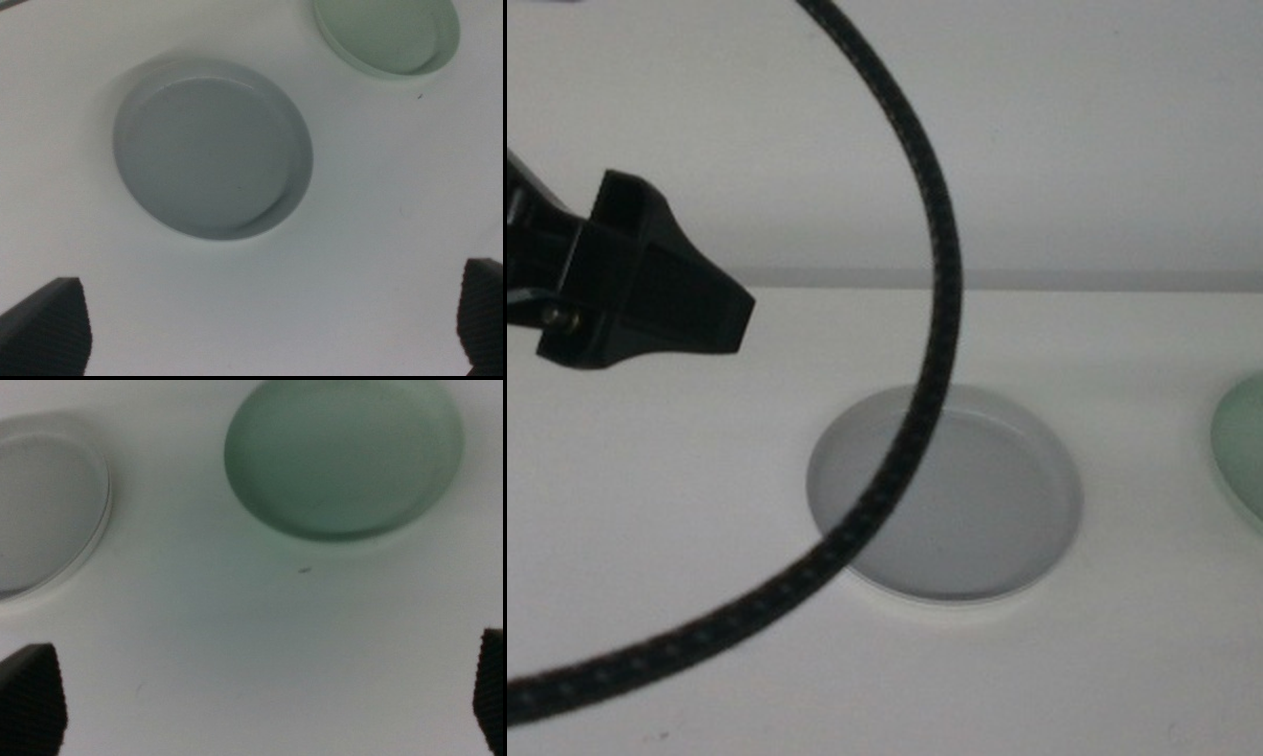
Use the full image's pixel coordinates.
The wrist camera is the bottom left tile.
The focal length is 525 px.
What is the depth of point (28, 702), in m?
0.102
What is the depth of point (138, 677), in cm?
37.7
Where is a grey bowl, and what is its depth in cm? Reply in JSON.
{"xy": [7, 517], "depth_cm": 46.1}
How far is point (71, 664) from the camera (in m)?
0.390
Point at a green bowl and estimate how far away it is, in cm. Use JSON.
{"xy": [344, 447], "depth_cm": 43.3}
